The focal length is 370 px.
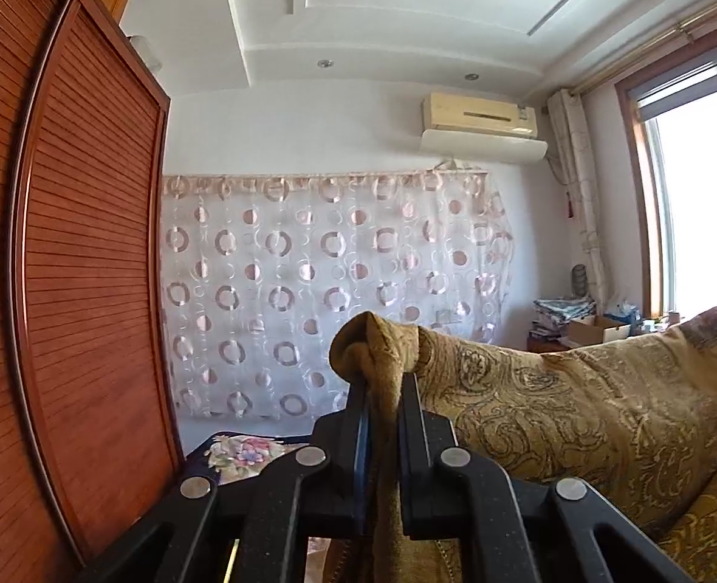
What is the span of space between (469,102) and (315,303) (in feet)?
5.263

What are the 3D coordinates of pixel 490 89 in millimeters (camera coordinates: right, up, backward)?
(916, 1452, -2283)

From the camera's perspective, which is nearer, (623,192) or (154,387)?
(154,387)

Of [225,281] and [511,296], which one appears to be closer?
[225,281]

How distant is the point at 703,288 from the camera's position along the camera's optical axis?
1.331m

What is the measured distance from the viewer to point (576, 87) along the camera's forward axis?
1.949 metres

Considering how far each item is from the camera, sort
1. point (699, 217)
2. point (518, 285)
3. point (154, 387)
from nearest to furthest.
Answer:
point (154, 387) < point (699, 217) < point (518, 285)

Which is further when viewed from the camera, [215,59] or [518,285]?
[518,285]

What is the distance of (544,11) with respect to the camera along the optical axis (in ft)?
4.532

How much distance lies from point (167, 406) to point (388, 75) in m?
2.245

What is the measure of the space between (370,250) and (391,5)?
54.60 inches

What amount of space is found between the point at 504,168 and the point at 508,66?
71.6 centimetres

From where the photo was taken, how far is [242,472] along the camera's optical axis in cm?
113.0

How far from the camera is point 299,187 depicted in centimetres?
210.7

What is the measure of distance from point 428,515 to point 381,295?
212.8 centimetres

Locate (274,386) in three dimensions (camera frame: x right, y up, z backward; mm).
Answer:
(-492, -549, -2091)

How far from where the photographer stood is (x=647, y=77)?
1.417 metres

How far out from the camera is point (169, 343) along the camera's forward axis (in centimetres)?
199.0

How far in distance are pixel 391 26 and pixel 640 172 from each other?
1640 millimetres

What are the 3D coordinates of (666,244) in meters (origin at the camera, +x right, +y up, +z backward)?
(1.734, 0.271, -1.582)

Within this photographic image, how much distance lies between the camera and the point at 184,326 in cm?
200.5

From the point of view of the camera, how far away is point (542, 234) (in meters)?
2.344

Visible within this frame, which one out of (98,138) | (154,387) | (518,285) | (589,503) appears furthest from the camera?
(518,285)
